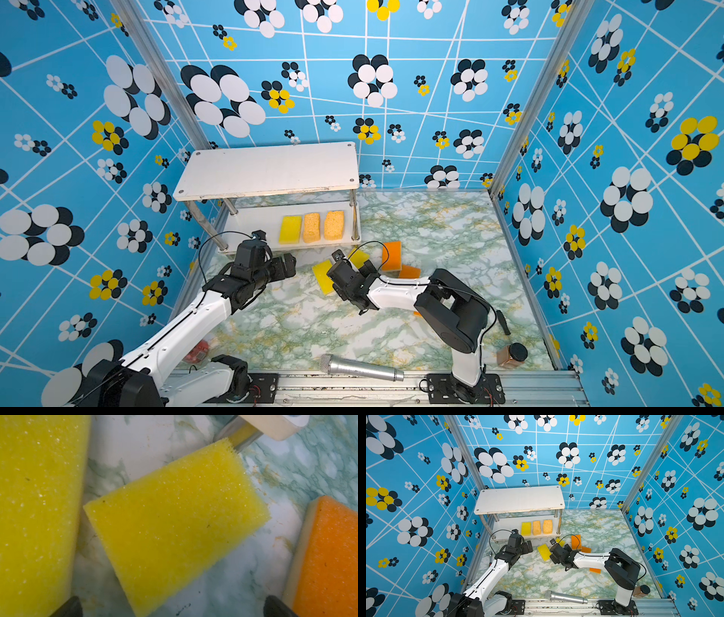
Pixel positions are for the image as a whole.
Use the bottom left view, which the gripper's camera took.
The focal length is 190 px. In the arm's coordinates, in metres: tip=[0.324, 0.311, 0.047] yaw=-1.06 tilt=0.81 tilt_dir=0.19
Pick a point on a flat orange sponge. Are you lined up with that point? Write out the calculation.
Flat orange sponge: at (346, 568)
Going straight down, the gripper lands at: (163, 600)
Error right in the image ≈ 0.146 m
Error up in the image ≈ 0.015 m
Image right, in the arm's axes = (cos(yaw), sin(yaw)) = (cos(-1.06), sin(-1.06)) = (0.489, -0.872)
Image up, in the arm's axes = (-sin(yaw), cos(yaw)) = (0.872, 0.489)
Move = error right × image right + error up × image up = 0.146 × (0.489, -0.872) + 0.015 × (0.872, 0.489) = (0.084, -0.120) m
Goal = tip + move = (0.324, 0.311) + (0.084, -0.120) = (0.408, 0.191) m
Distance to move = √(0.084² + (-0.120)²) = 0.146 m
Lined up (within 0.02 m)? 0.146 ≥ 0.02, so no
